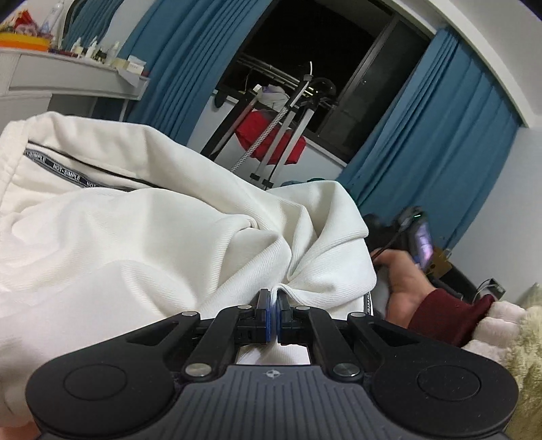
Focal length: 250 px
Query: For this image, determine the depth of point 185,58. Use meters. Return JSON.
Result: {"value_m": 1.39}
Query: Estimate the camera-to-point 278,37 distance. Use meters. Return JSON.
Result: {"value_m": 1.54}
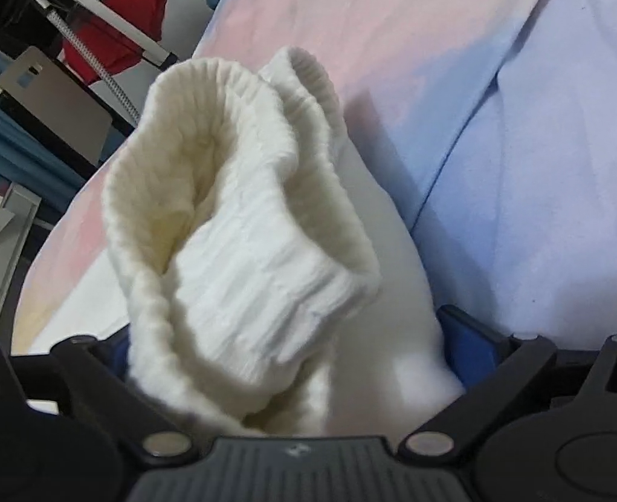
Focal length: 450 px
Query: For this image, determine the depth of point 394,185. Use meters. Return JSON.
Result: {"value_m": 0.20}
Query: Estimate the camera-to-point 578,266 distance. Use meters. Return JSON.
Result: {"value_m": 0.13}
